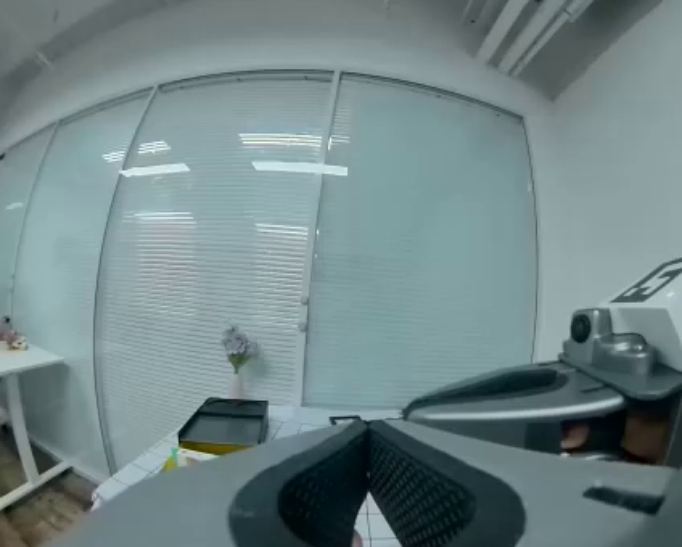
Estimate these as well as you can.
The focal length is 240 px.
> How far is the container @ column 221, row 427 from where the picture was taken? Use centimeters. Just the number. Answer null if you can't see it.
53.5
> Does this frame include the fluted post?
no
> Tell me how far it is between pixel column 531, row 245 and pixel column 563, row 308. Use centimeters. Just the number.
34.9
> Of pixel column 216, row 427 and pixel column 509, row 324, which sits deeper in the scene?
pixel column 509, row 324
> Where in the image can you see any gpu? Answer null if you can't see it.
null
